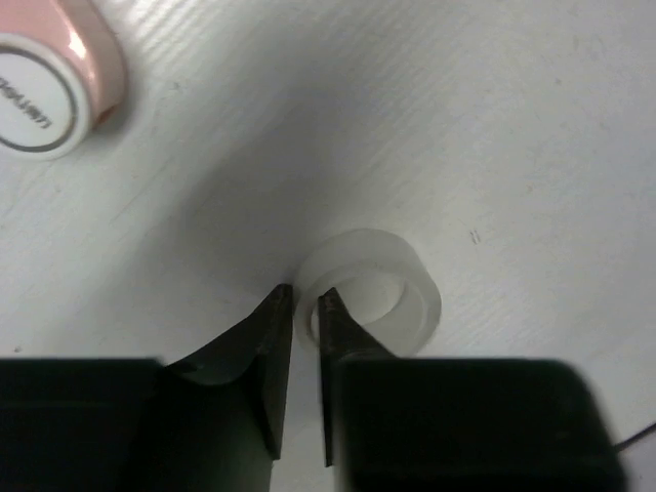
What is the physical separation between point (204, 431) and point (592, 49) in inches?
6.05

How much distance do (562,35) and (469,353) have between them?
0.13 m

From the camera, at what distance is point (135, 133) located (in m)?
0.12

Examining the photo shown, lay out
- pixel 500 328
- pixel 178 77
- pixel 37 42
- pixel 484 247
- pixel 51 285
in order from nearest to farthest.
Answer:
pixel 37 42 < pixel 178 77 < pixel 51 285 < pixel 484 247 < pixel 500 328

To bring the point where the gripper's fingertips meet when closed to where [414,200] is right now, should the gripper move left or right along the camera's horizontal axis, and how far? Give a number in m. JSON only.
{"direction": "right", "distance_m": 0.039}

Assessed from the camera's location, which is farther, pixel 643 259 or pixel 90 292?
pixel 643 259

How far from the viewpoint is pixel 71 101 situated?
87 mm

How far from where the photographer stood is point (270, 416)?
0.09m

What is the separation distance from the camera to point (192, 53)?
0.357ft

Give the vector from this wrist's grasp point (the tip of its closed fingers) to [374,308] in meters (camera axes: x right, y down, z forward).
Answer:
(0.027, 0.006, 0.011)

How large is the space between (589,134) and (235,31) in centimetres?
12.5

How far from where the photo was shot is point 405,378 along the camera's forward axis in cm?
3.3

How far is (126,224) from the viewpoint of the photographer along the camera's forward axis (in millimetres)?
129

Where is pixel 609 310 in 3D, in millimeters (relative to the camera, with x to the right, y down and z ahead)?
(136, 28, 187)

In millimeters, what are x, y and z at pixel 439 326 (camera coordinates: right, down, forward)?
(51, 33, 173)

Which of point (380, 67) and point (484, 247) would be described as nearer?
point (380, 67)

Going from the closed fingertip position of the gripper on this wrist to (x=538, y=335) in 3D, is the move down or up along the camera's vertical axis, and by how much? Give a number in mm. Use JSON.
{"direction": "down", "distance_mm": 23}

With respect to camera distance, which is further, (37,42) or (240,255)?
(240,255)

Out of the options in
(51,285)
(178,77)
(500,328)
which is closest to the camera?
(178,77)

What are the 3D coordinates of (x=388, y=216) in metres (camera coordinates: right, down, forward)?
(0.024, -0.012, 0.143)

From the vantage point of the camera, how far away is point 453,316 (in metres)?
0.17

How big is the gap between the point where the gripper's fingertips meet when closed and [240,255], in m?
0.03

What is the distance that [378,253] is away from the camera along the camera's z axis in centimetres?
13.9

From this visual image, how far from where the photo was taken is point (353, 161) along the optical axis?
131 mm

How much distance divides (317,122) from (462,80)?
4.8cm

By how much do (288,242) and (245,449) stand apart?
83mm

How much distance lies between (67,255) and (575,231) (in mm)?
189
